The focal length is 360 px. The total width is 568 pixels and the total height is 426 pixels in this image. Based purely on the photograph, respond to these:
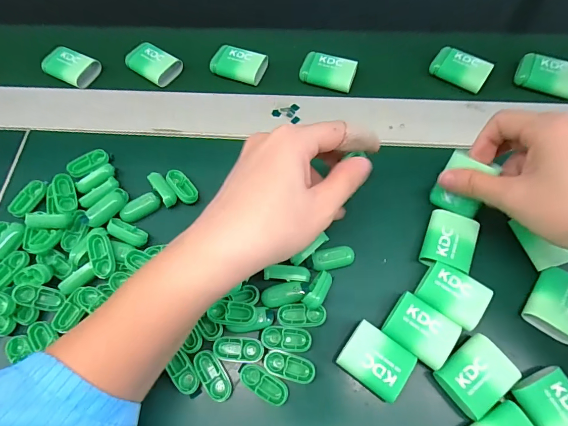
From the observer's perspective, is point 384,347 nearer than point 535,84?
Yes

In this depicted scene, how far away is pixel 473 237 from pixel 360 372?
0.129 meters

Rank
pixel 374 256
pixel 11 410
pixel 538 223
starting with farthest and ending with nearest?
pixel 374 256
pixel 538 223
pixel 11 410

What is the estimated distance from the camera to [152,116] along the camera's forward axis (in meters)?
0.336

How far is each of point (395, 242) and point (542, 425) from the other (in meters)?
0.140

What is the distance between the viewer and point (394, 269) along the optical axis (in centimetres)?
27.7

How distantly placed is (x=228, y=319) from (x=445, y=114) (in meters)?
0.261

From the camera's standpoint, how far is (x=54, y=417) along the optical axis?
0.524 ft

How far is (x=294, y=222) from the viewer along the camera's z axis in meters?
0.188

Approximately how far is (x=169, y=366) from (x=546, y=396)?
238 mm

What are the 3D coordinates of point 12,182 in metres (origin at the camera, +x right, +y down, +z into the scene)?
(-0.239, -0.026, 0.312)

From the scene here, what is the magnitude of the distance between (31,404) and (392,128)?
0.312m

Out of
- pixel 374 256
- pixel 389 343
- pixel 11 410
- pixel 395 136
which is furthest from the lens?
pixel 395 136

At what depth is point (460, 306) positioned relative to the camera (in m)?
0.249

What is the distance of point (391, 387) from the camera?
0.229m

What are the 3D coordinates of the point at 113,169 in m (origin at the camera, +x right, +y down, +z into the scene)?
(-0.145, -0.037, 0.303)

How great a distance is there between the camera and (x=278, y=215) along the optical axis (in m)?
0.186

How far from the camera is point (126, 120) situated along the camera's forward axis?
33.7cm

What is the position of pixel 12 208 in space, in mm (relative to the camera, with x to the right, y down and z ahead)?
(-219, -4, 287)

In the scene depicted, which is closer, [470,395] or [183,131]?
[470,395]

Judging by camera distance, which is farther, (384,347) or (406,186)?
(406,186)

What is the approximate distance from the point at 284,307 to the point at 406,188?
0.456 ft

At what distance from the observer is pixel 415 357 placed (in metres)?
0.238
